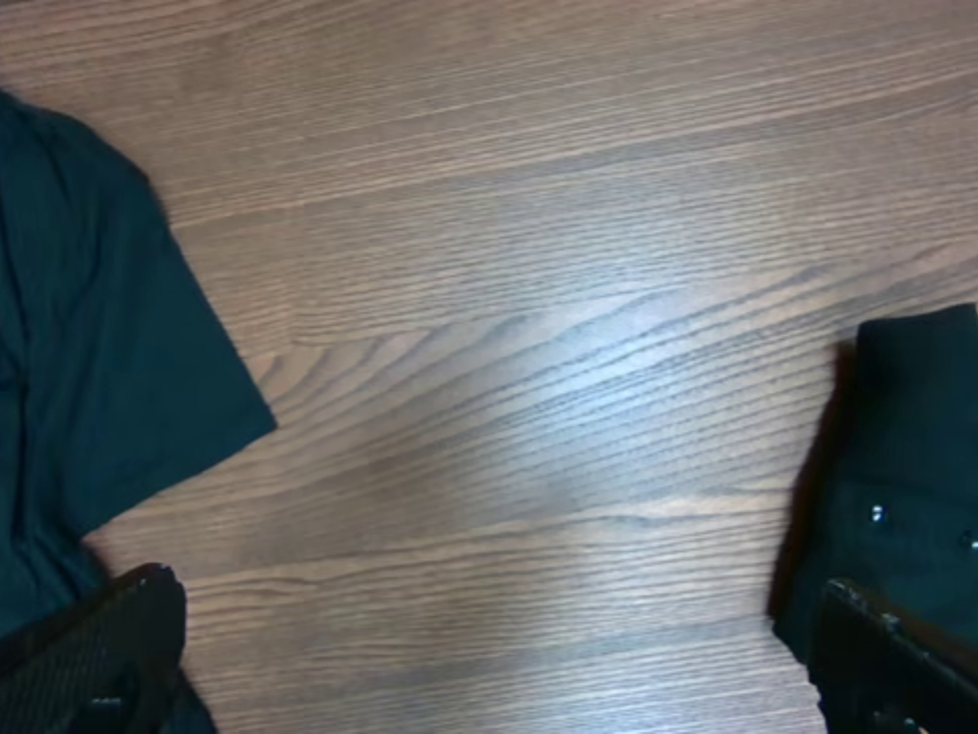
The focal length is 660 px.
Right now, the fabric at (53, 394) is 393 millimetres from the gripper tips.
